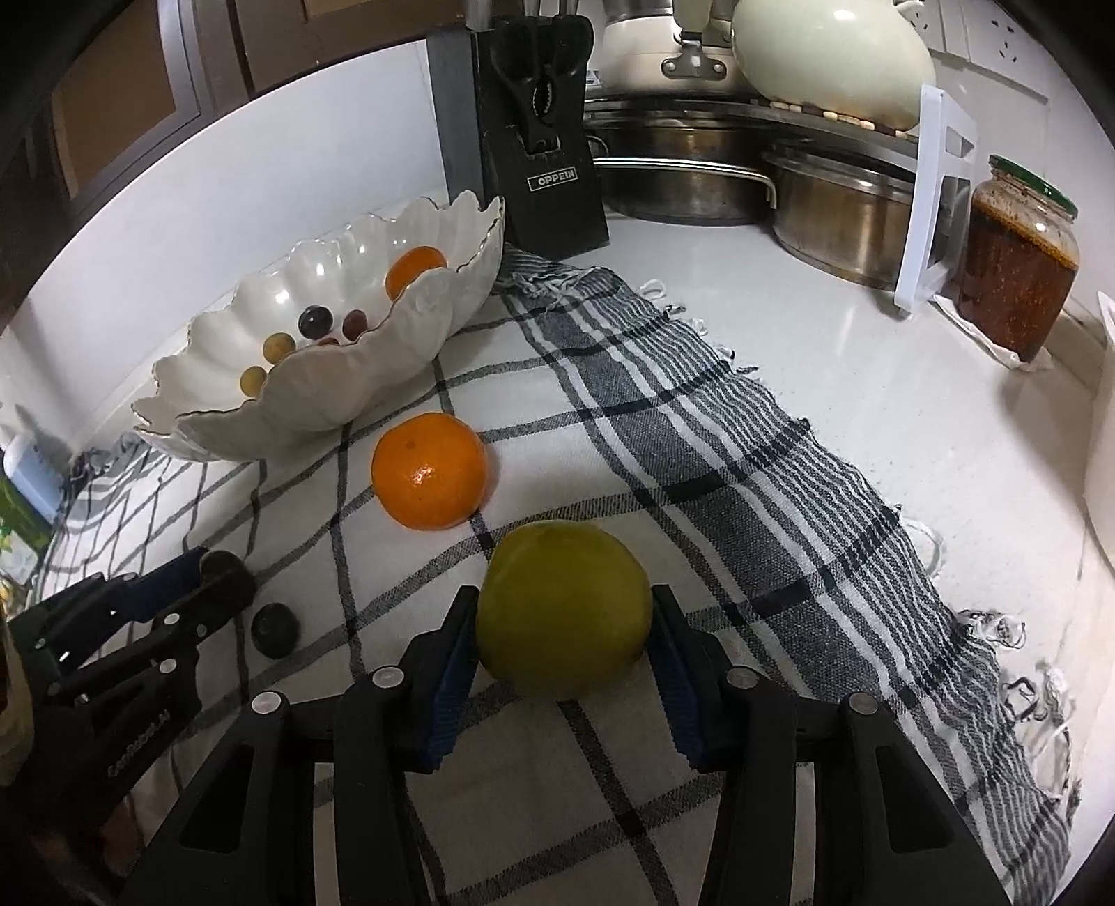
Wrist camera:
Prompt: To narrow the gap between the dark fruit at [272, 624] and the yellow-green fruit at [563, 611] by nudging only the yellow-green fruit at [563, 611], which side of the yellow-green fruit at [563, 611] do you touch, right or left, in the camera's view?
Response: Right

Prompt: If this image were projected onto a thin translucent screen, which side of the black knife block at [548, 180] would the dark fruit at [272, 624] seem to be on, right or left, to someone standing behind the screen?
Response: Right

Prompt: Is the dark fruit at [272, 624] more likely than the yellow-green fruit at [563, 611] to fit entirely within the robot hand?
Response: Yes

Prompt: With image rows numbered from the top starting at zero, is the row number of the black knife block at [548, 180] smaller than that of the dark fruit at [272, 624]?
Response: Yes

